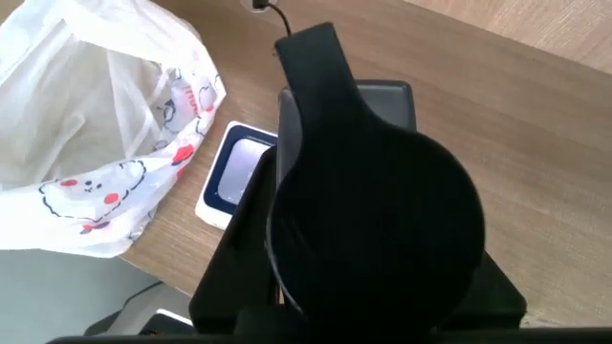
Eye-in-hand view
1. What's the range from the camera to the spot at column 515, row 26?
15.8 in
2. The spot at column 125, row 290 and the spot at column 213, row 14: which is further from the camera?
The spot at column 125, row 290
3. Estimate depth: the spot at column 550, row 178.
14.7 in
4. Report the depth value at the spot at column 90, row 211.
12.2 in
